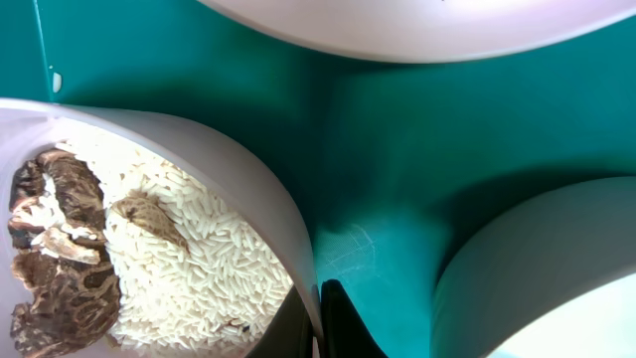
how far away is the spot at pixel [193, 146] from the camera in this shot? 3.3 in
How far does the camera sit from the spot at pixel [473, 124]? 3.7 in
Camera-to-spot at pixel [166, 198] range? 3.8 in
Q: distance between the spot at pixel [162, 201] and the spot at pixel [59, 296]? 1.8 in
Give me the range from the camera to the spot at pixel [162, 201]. 3.8 in
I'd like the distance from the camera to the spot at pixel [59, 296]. 4.0 in
